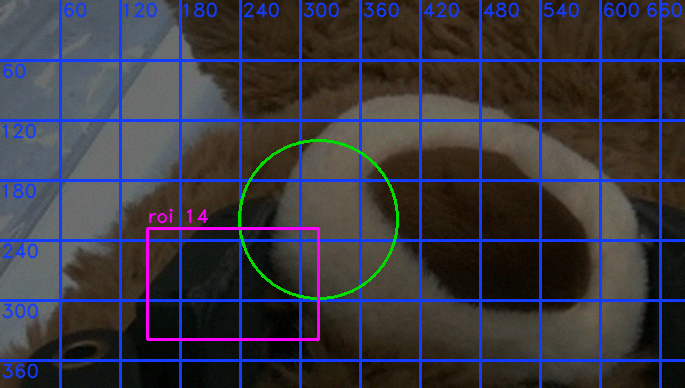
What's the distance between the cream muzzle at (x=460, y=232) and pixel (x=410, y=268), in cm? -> ~1.0cm
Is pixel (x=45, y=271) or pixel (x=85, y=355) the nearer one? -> pixel (x=85, y=355)
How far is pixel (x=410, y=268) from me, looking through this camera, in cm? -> ~9.0cm
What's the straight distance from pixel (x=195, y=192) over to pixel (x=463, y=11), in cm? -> ~9.1cm
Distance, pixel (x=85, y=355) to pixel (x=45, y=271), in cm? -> ~17.1cm
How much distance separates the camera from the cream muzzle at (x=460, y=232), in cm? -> ~9.1cm
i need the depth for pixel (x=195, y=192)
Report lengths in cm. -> ~11.8cm
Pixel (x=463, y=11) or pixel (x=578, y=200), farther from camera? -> pixel (x=463, y=11)
